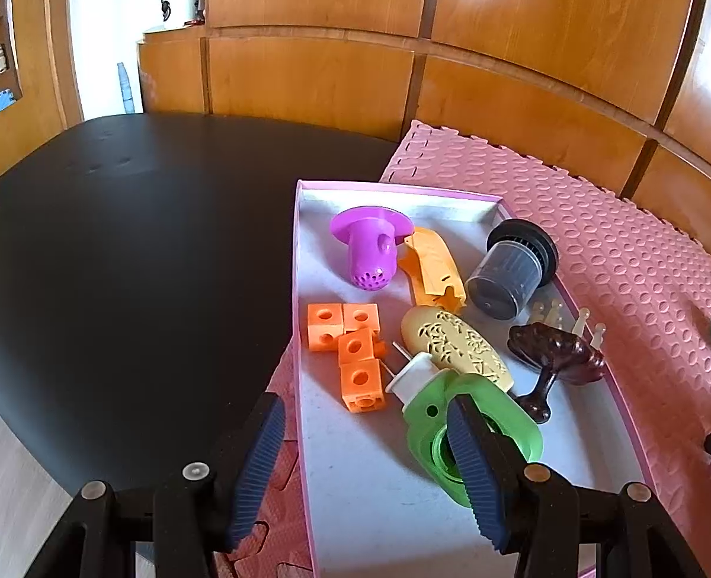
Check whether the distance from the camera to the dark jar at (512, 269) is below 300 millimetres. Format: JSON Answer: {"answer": true}
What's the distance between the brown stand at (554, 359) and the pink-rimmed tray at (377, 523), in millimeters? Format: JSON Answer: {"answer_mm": 123}
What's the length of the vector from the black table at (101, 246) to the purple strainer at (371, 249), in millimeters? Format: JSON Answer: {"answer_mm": 285}
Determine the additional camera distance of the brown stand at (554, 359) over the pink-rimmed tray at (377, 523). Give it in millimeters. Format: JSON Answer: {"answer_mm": 28}
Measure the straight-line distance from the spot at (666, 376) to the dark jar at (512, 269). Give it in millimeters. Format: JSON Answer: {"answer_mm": 196}
